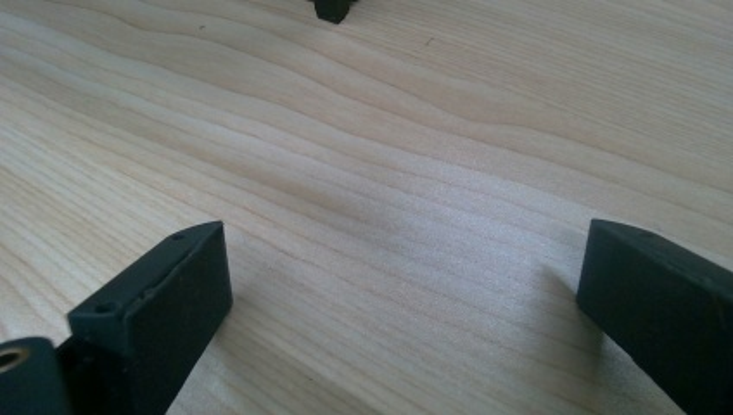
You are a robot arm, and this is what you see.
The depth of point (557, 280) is 10.1 cm.
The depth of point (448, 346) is 9.4 cm.
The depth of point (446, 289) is 10.0 cm.
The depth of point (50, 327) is 9.8 cm.
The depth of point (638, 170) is 11.6 cm.
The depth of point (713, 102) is 12.9 cm.
